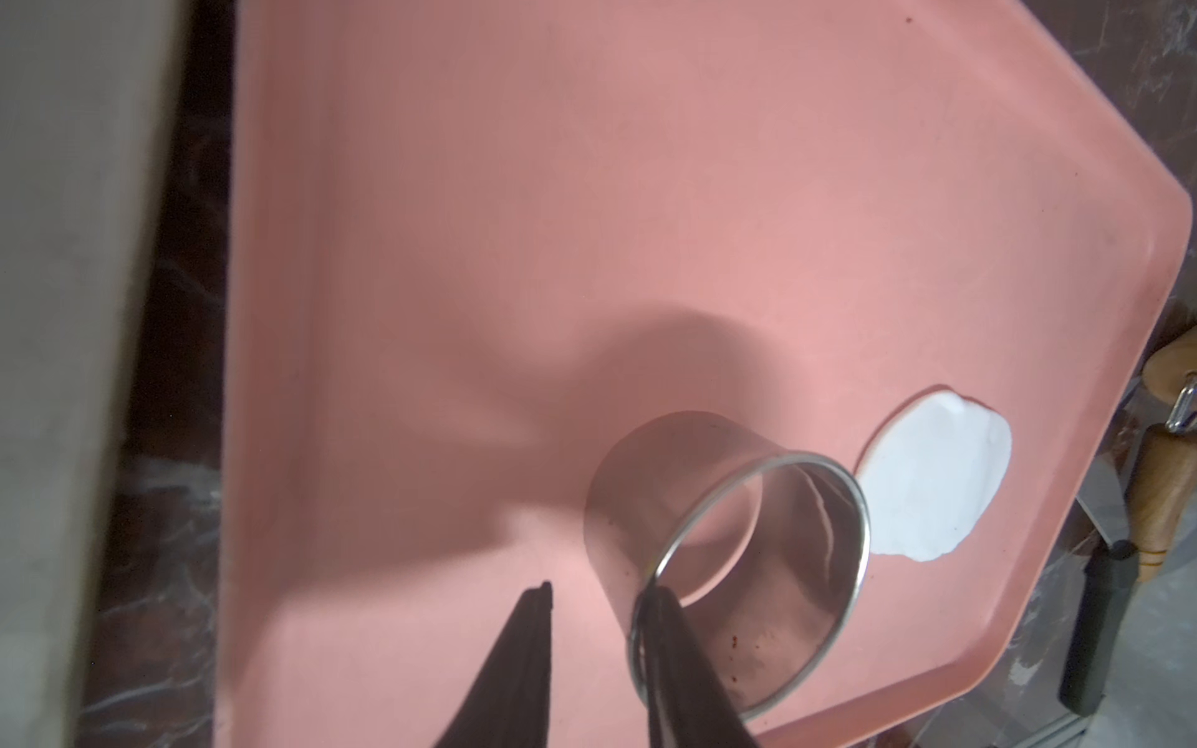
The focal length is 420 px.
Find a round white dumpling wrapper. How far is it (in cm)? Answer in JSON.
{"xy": [937, 458], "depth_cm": 17.6}
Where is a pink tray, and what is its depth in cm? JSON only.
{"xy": [580, 216], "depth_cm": 9.3}
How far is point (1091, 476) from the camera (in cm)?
26.4
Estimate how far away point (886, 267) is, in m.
0.139
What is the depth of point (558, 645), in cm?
12.5
